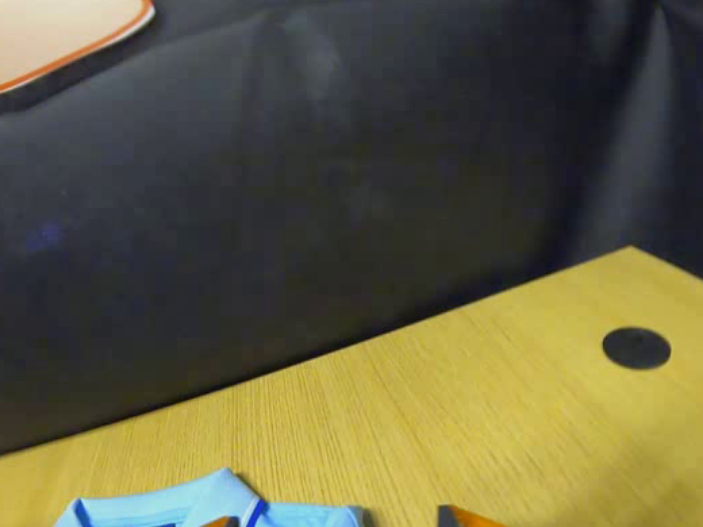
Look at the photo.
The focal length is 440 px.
I wonder if the spot at [610, 158] is further away from the camera than the spot at [326, 326]. Write 1 for yes and 0 for no.
1
I wonder if the spot at [138, 100] is further away from the camera than the spot at [469, 256]. Write 1 for yes and 0 for no.
0
I wonder if the spot at [410, 495] is further away from the camera than the spot at [422, 356]. Write 1 for yes and 0 for no.
0
